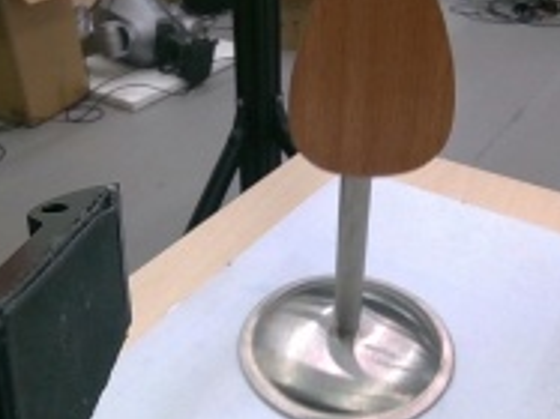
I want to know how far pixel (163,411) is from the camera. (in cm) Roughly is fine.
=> 41 centimetres
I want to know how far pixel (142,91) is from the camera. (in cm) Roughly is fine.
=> 237 centimetres
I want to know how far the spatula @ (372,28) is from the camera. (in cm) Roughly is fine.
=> 28 centimetres
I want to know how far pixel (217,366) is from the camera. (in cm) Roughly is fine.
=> 44 centimetres
